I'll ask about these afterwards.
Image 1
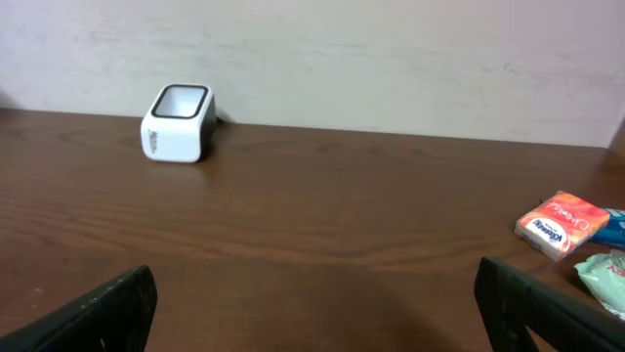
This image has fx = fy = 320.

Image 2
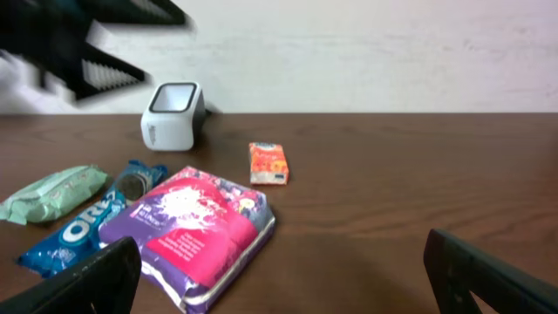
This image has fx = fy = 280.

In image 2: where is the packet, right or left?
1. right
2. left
2

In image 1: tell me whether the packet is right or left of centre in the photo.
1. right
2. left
1

